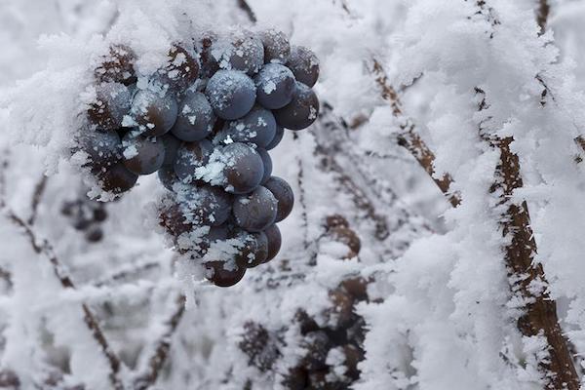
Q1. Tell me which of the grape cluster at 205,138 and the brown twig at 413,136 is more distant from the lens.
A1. brown twig

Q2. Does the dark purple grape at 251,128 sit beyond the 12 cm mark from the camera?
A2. Yes.

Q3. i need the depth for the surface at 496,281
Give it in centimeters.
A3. 26.7

